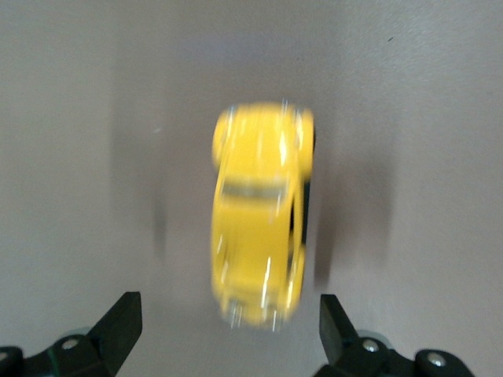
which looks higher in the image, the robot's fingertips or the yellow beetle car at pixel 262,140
The yellow beetle car at pixel 262,140 is higher in the image.
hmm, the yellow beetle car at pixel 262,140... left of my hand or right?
I'm going with right.
